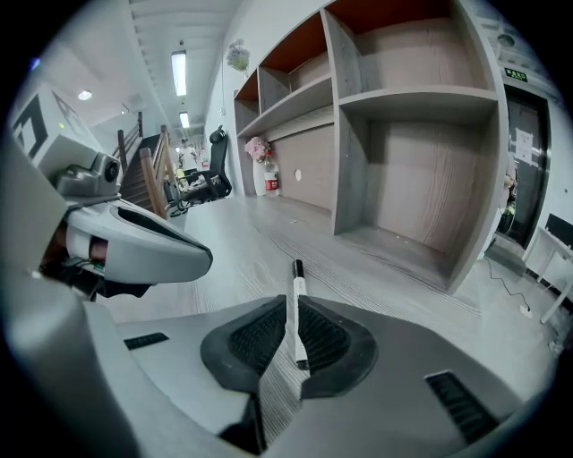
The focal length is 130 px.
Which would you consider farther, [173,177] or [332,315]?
[173,177]

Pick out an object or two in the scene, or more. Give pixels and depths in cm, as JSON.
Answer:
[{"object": "marker", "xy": [298, 291], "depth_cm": 16.3}]

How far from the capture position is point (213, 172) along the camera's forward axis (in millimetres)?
1267

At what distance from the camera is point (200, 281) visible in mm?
193

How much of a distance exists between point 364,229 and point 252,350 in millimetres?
339

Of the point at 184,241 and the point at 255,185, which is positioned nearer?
the point at 184,241

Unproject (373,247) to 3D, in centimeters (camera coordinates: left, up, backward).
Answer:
(-17.2, -3.6, -24.8)

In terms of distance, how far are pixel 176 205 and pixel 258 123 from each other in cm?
348.4

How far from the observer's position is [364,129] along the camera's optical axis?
9.61 inches

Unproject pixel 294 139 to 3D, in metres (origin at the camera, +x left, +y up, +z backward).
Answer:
(-0.020, 0.362, -0.484)

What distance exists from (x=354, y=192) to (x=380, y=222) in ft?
0.38

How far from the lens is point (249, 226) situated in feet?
1.22

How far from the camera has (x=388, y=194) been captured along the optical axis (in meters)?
0.28

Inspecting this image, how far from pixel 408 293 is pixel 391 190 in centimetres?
23.8

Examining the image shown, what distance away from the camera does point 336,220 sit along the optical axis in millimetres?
285

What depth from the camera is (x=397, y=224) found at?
0.28m

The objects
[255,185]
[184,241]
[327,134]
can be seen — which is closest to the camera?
[184,241]

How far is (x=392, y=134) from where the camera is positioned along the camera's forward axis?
221 mm
